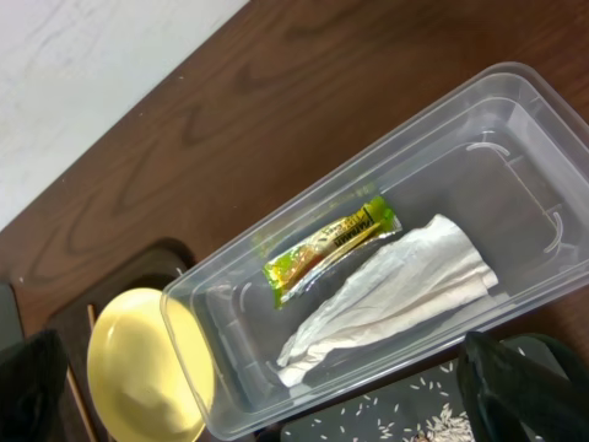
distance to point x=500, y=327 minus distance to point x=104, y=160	-19.0cm
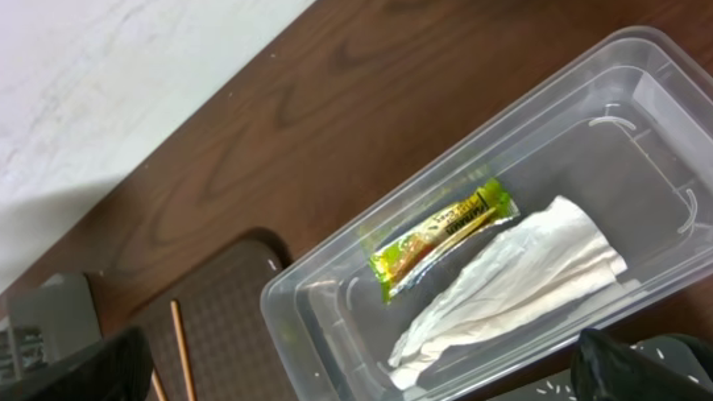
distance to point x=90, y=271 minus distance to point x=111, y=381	53.1cm
